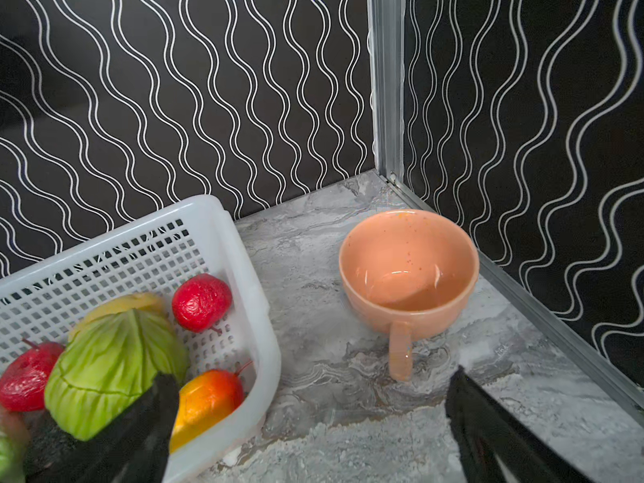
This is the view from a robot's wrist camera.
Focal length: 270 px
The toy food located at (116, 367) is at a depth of 7.8 inches.
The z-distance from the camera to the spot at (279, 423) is 9.4 inches.
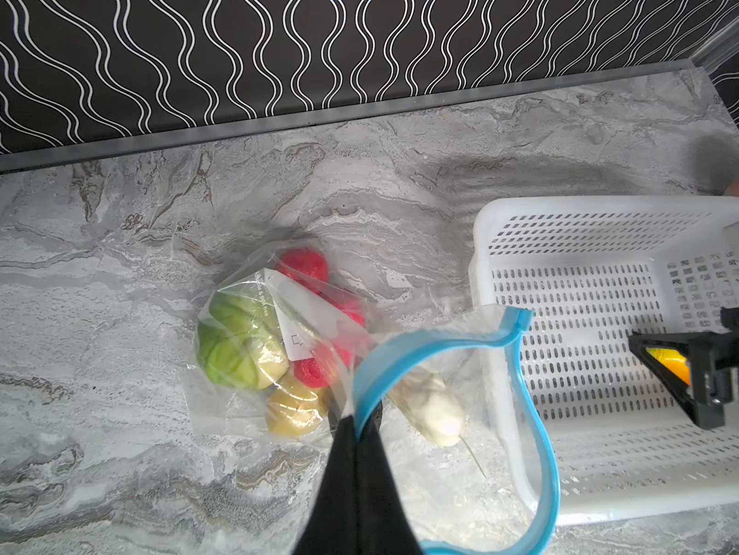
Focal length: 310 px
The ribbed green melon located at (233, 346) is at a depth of 11.1 inches.
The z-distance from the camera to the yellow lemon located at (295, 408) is 11.6 inches.
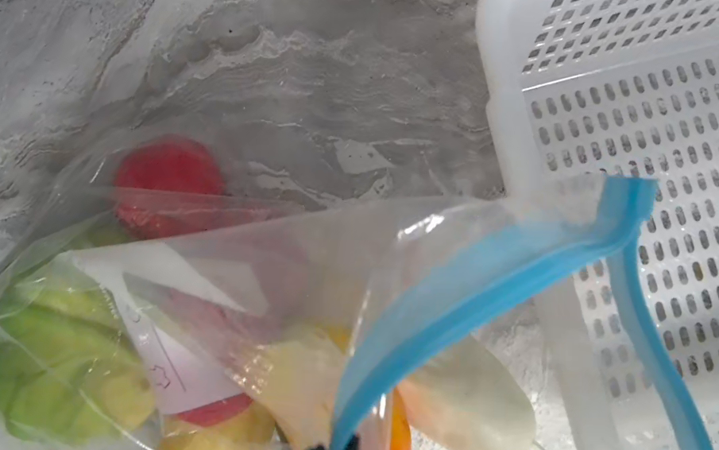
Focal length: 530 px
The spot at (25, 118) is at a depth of 12.7 inches.
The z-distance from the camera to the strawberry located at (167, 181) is 12.0 inches.
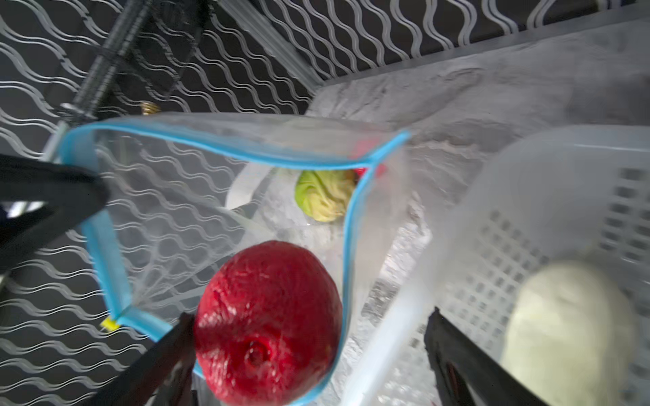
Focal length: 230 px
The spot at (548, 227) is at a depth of 6.1 inches.
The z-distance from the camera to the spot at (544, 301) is 5.6 inches.
